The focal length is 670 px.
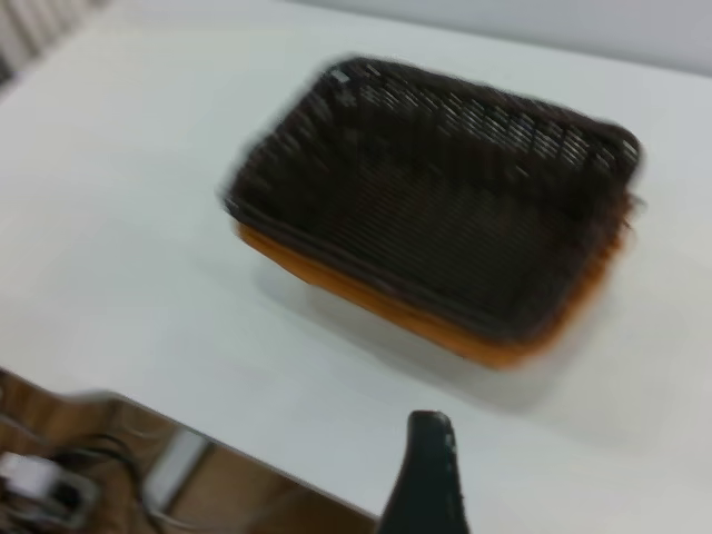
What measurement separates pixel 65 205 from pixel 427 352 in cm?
46.1

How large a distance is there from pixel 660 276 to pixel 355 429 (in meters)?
0.296

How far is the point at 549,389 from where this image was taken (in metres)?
0.552

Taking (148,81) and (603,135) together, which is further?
(148,81)

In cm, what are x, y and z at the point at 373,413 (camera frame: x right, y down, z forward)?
(2.0, 11.8, 56.7)

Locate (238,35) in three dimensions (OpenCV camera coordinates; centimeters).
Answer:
(-14.9, -31.9, 91.2)

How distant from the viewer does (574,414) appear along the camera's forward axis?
1.759 ft

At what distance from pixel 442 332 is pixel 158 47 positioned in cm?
63.3

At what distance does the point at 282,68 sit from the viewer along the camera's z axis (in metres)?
0.855

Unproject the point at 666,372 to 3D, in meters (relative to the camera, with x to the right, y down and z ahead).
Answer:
(0.252, 0.079, 0.543)

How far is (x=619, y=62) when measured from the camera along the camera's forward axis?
0.755 m

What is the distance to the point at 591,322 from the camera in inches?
22.86

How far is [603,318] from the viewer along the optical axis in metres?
0.580

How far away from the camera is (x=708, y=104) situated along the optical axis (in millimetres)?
699

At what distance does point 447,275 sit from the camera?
2.013 ft

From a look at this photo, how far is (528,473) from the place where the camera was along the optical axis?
0.515 metres

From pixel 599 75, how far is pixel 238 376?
1.663 ft

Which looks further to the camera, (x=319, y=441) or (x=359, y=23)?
(x=359, y=23)

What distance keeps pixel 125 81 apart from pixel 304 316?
465 millimetres

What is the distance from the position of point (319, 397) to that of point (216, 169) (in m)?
0.319

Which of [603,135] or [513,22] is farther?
[513,22]
